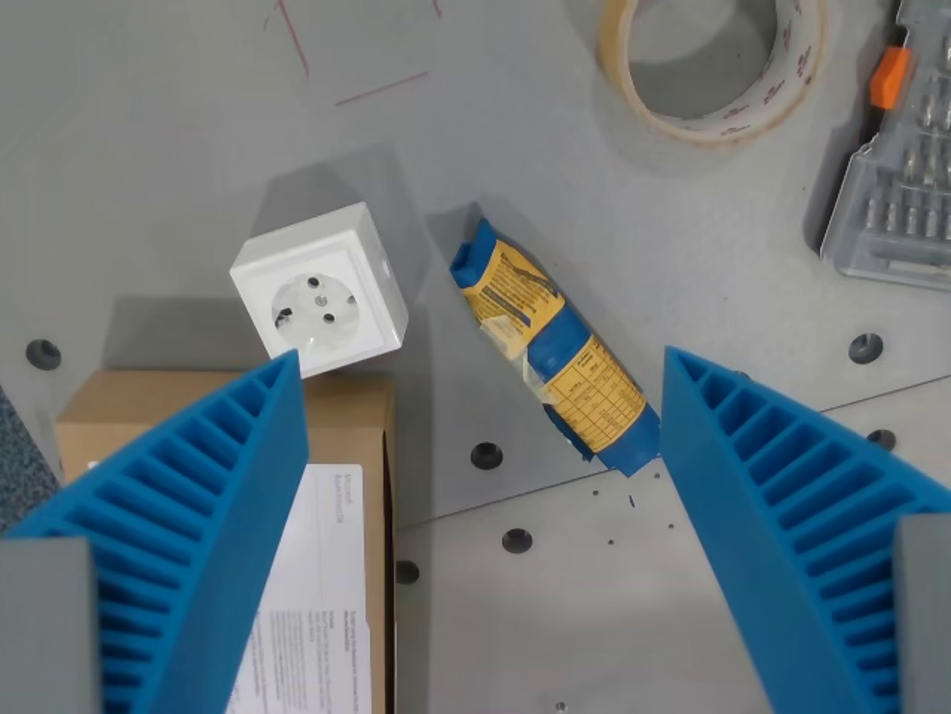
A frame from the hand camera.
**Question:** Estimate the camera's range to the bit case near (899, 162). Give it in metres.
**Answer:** Maybe 0.418 metres.

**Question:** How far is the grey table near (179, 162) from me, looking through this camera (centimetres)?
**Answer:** It's 42.6 centimetres away.

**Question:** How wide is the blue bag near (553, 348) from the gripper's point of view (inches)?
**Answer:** The blue bag near (553, 348): about 1.6 inches.

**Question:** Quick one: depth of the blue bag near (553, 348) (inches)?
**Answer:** About 17.5 inches.

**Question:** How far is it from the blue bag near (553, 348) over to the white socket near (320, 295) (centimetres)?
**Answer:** Roughly 11.7 centimetres in a straight line.

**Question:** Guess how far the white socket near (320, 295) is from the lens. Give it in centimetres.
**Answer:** Around 42.3 centimetres.

